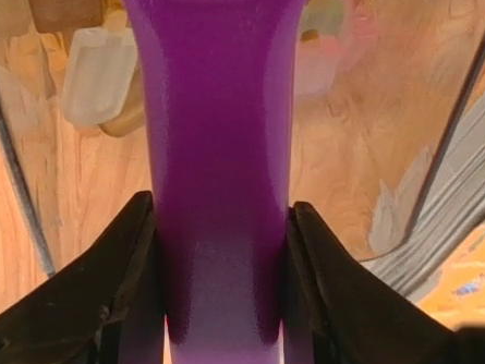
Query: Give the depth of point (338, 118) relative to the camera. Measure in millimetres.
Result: Somewhere near 218 mm.
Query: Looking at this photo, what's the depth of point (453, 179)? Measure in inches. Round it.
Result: It's about 9 in away.
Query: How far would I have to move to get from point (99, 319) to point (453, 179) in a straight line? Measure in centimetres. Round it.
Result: Best guess: 18 cm.
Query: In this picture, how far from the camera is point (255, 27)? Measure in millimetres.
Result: 96 mm.
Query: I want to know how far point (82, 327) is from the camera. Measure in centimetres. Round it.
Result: I'd say 8 cm.
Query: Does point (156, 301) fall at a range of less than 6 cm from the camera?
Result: no
